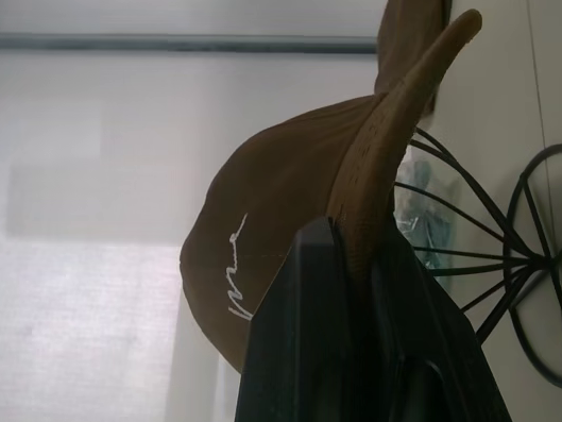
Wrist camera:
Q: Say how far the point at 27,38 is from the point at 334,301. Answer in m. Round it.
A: 1.10 metres.
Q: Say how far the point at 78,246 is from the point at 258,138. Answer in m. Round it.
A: 0.75 metres.
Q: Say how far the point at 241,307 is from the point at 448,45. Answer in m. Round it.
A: 0.12 metres.
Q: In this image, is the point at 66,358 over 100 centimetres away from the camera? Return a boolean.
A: False
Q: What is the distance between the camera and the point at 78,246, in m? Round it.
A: 0.82 metres.
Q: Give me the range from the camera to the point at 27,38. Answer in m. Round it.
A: 0.93 metres.
